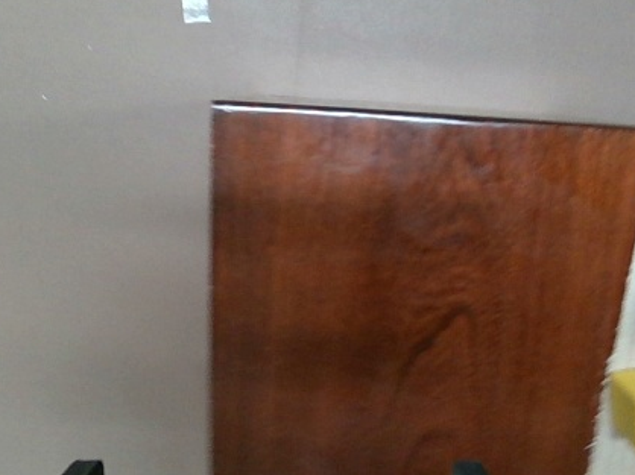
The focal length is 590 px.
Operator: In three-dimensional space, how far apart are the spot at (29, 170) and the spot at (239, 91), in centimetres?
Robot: 21.7 cm
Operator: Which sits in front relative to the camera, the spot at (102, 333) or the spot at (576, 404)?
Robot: the spot at (576, 404)
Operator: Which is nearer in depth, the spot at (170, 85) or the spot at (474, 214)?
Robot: the spot at (474, 214)
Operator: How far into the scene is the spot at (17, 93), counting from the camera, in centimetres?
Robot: 54.5 cm
